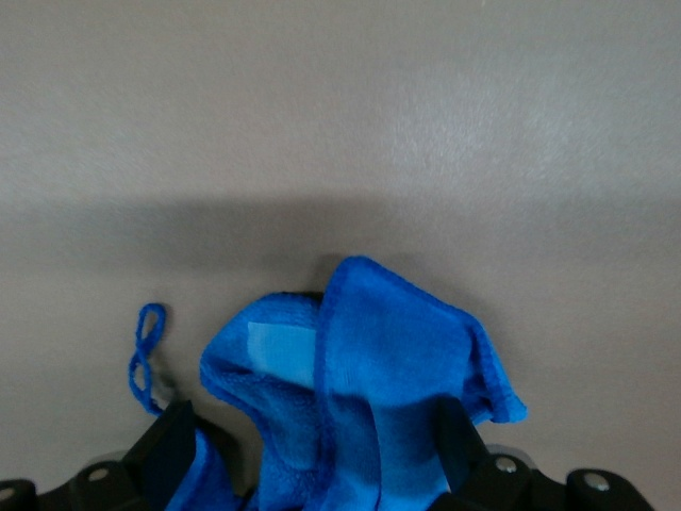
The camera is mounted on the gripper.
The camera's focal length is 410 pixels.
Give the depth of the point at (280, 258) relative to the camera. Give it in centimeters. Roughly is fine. Roughly 17 cm from the viewpoint.
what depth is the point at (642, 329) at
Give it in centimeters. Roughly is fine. About 17 cm from the camera.
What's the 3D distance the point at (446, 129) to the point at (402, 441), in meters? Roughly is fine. Somewhere around 0.12 m.
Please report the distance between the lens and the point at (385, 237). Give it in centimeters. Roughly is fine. Roughly 17 cm from the viewpoint.
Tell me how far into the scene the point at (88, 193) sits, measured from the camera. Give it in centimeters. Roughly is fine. Approximately 17 cm.
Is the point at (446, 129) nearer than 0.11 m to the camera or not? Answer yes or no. No.
